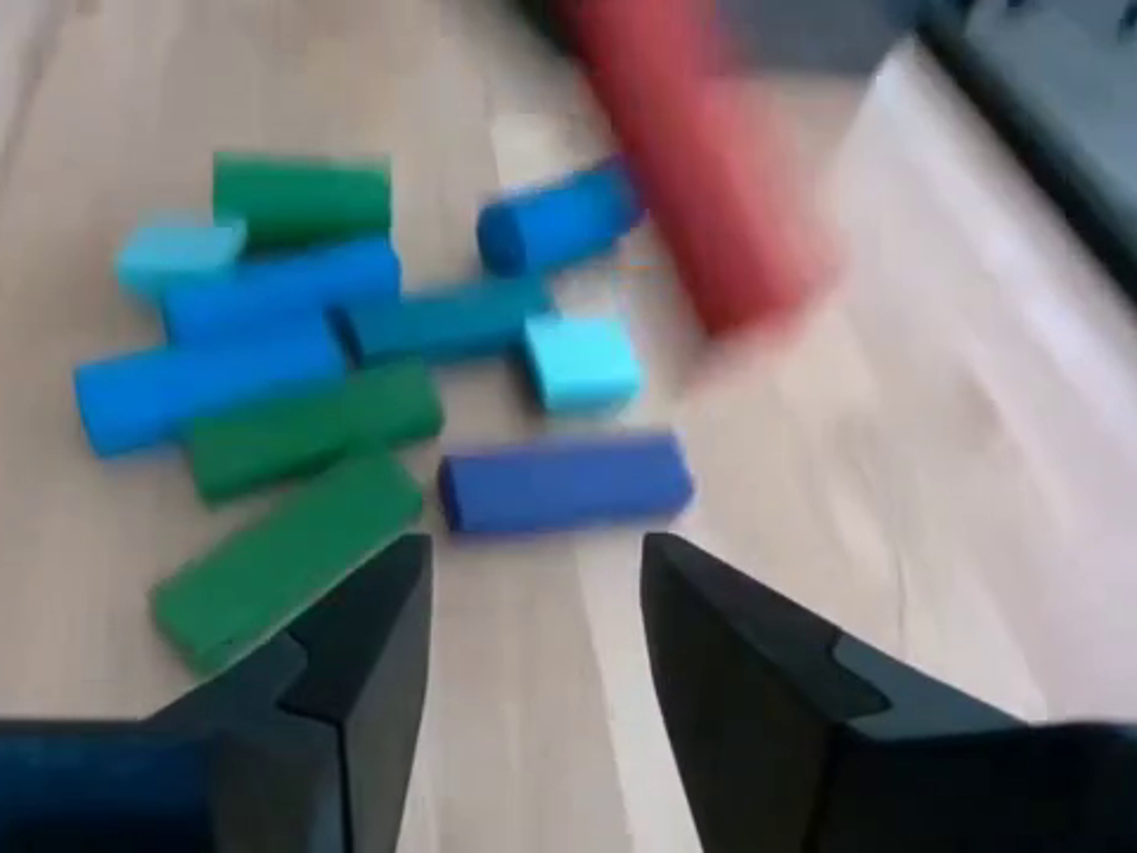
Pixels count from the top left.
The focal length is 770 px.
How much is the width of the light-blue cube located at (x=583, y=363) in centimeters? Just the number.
3.6
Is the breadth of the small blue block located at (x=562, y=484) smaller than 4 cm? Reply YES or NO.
YES
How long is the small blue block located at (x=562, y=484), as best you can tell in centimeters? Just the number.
7.6
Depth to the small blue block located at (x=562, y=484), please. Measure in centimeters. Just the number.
22.6
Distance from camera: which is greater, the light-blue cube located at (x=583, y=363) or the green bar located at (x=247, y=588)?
light-blue cube
